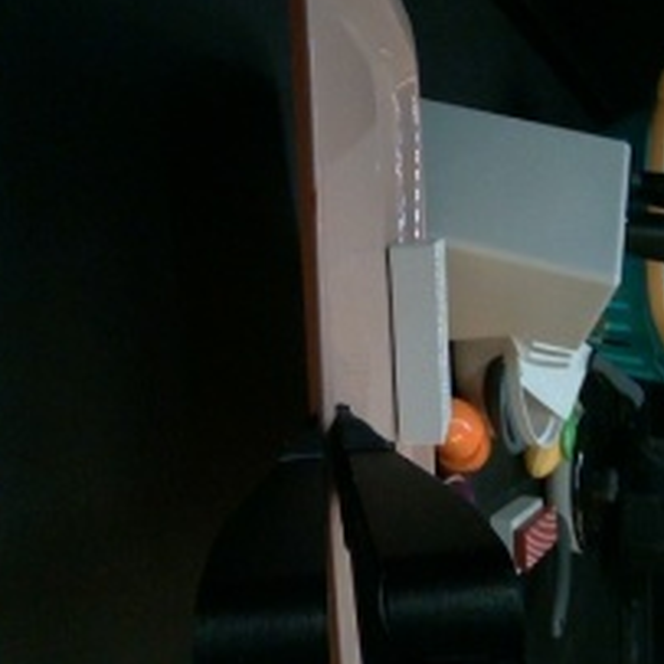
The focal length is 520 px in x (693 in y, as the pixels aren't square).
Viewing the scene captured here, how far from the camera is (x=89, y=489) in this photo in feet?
0.61

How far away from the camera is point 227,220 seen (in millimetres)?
230

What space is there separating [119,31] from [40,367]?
0.10 meters

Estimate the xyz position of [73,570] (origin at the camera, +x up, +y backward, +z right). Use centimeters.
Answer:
(-6.5, -18.1, -9.4)

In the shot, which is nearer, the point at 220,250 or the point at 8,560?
the point at 8,560

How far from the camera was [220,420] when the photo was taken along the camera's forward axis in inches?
8.89

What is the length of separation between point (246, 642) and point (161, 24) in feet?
0.65

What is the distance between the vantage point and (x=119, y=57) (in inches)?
7.71

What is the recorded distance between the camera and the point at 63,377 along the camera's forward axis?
0.590 feet

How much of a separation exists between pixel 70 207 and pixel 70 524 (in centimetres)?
8.6

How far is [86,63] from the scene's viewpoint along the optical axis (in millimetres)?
187

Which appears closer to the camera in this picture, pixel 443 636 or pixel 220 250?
pixel 443 636

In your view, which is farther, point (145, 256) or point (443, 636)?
point (145, 256)

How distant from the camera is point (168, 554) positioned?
0.21 m

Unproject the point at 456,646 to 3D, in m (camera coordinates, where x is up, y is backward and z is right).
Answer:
(-0.033, -0.070, 0.017)

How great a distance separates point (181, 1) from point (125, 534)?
0.17 metres

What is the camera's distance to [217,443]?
0.22 m
